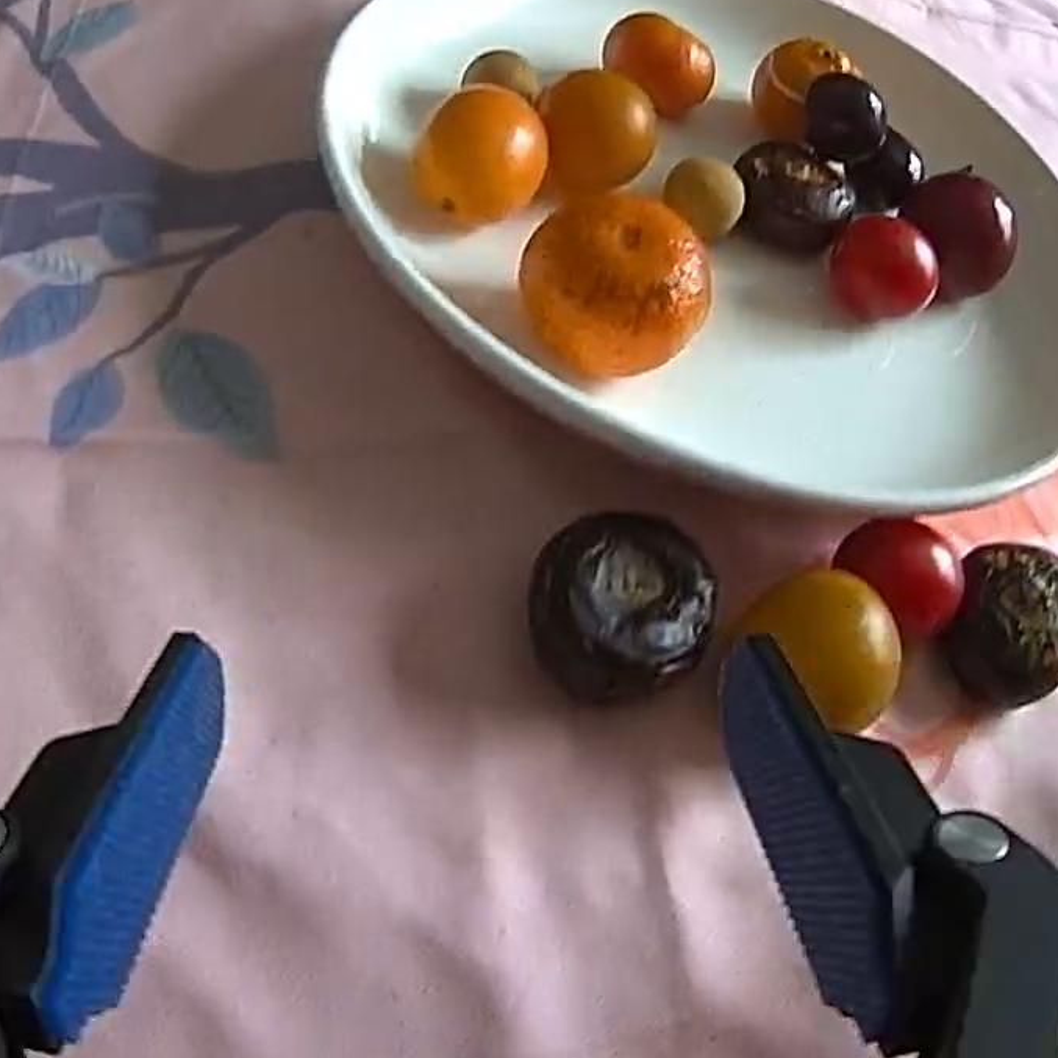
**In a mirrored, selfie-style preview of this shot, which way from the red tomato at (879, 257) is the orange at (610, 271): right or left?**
Right.

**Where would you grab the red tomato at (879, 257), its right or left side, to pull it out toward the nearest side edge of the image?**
Right.

